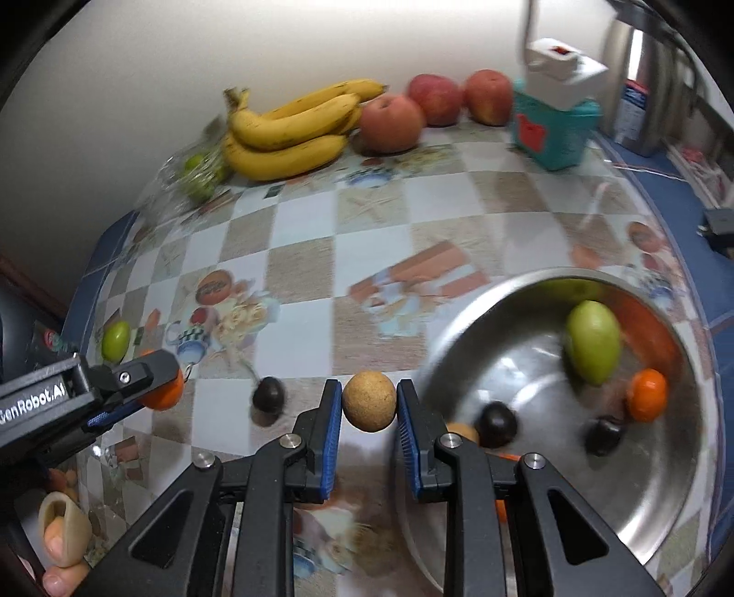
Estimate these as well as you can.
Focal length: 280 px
Looking from the camera, how much further away is the spot at pixel <485, 420> than the round tan fruit seen at <369, 401>? Use a full sentence.
Answer:
Depth-wise, the spot at pixel <485, 420> exceeds the round tan fruit seen at <369, 401> by 2.6 cm.
Is it more than 30 cm from the camera to the dark round fruit seen at <269, 394>? (Y/N)
Answer:
N
Need the camera-distance difference: the spot at pixel <438, 116> minus the steel bowl seen at <542, 353>. Use a full sentence.
Answer:
Subtracting the depth of the steel bowl seen at <542, 353> from that of the spot at pixel <438, 116> gives 10.8 cm.
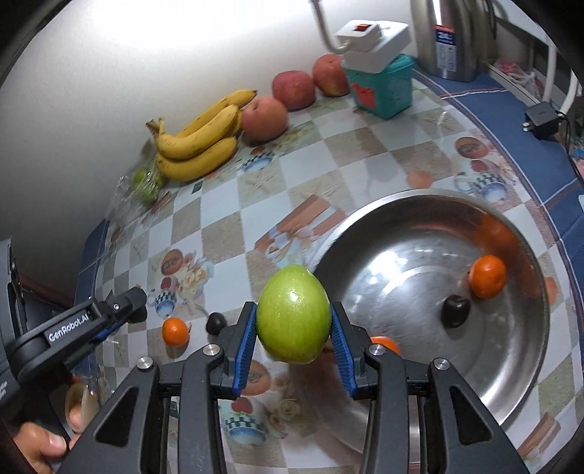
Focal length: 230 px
Looking from the camera, how much further away is the orange seen at <175, 331> than the dark plum seen at <454, 310>? Use a full sentence.
Answer:
Depth-wise, the orange seen at <175, 331> exceeds the dark plum seen at <454, 310> by 8.7 cm.
Is it more than 20 cm from the camera to the spot at pixel <274, 220>? (Y/N)
Answer:
Y
Need the camera-distance difference: the spot at pixel <265, 206> minus the green fruit seen at <294, 313>. Use a full sentence.
Answer:
Subtracting the depth of the green fruit seen at <294, 313> from that of the spot at pixel <265, 206> gives 17.0 cm.
